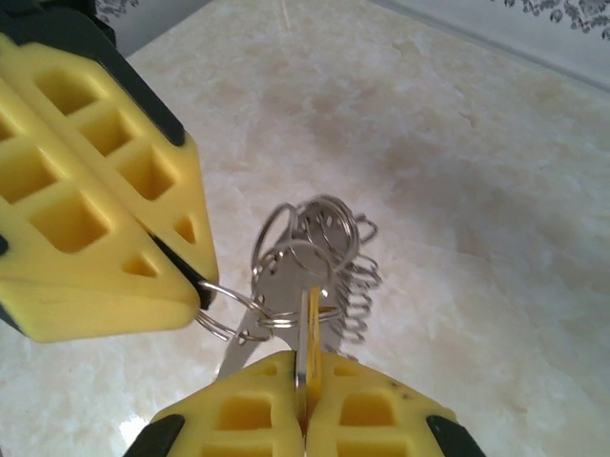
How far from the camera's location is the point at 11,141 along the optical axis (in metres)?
0.069

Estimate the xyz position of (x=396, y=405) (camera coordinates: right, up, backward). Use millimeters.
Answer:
(16, -31, -67)

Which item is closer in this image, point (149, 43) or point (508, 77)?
point (508, 77)

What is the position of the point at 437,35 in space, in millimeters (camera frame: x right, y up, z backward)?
(184, 275, -519)

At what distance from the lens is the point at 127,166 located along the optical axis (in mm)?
82

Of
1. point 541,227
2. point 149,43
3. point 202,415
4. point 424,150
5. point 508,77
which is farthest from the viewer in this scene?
point 149,43

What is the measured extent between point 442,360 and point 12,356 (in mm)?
432

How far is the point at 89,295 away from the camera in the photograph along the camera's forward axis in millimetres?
70

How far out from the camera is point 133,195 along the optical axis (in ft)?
0.260

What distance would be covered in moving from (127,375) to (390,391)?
0.362 metres

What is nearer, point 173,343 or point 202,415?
point 202,415

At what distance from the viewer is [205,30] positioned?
62.1 cm

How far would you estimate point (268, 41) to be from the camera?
0.577 m

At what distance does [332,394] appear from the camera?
2.78 inches

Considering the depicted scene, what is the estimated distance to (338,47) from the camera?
1.781 feet

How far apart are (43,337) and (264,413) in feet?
0.162

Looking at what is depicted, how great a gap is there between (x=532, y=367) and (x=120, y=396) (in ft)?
1.206

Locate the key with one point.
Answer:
[310, 328]
